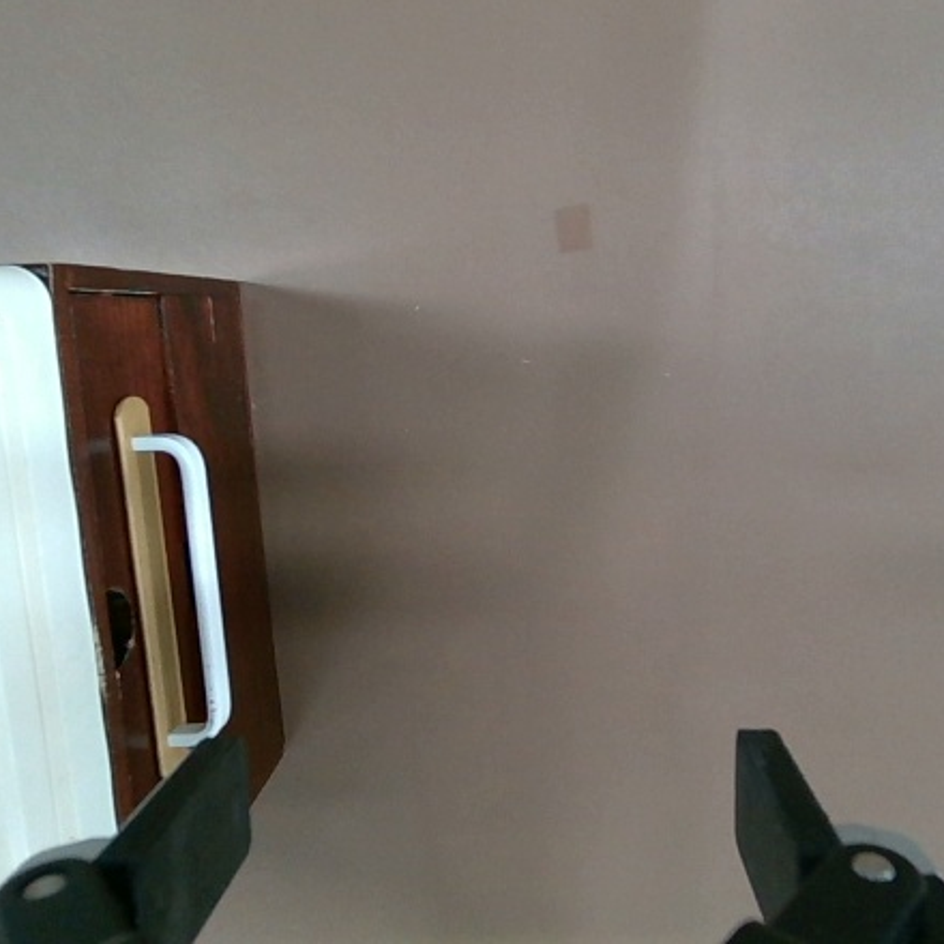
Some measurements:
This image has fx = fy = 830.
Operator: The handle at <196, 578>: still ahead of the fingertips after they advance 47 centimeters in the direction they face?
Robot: No
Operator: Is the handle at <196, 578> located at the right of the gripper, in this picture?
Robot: No
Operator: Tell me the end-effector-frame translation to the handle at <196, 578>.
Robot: Left 17.0 centimeters, then down 6.4 centimeters, then forward 26.6 centimeters
